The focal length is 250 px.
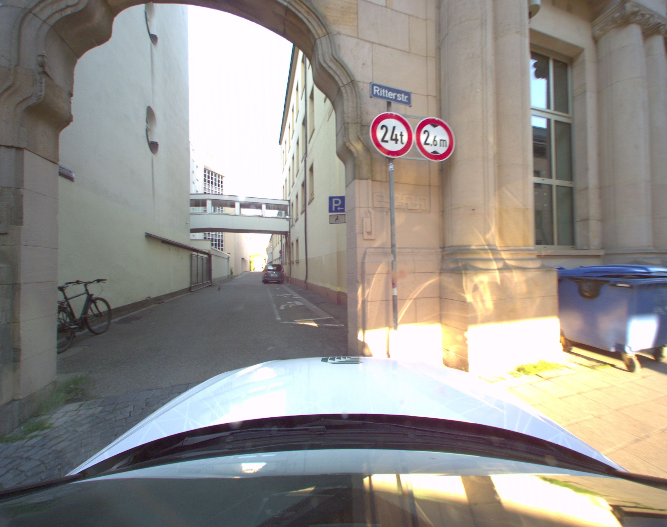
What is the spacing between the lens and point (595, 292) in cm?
348

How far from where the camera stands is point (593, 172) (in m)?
4.89

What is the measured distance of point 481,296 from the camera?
3242 mm

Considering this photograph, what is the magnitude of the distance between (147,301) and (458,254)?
906cm

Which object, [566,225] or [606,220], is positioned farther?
[566,225]

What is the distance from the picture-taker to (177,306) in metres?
8.07

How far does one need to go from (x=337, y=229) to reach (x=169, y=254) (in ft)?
23.0

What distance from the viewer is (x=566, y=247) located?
4.92m

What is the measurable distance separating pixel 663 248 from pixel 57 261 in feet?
33.9

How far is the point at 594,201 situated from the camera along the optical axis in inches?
191

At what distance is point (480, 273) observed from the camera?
3249 mm

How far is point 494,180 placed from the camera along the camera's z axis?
3694mm

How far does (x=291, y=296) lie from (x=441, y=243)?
27.1ft

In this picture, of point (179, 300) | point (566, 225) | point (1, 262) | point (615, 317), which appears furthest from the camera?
point (179, 300)

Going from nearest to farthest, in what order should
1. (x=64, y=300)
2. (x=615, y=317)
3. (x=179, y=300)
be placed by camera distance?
(x=64, y=300)
(x=615, y=317)
(x=179, y=300)

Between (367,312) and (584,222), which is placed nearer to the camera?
(367,312)

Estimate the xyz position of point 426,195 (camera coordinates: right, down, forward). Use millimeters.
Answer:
(1325, -978, 3728)

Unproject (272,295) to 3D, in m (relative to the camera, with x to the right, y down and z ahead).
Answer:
(-2.94, 1.47, 11.20)

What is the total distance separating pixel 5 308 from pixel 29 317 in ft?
0.58

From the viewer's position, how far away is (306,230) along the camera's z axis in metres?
14.1

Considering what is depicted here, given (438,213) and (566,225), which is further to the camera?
(566,225)

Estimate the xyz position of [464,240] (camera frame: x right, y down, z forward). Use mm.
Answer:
(1726, -294, 3421)

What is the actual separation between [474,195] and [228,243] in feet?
122
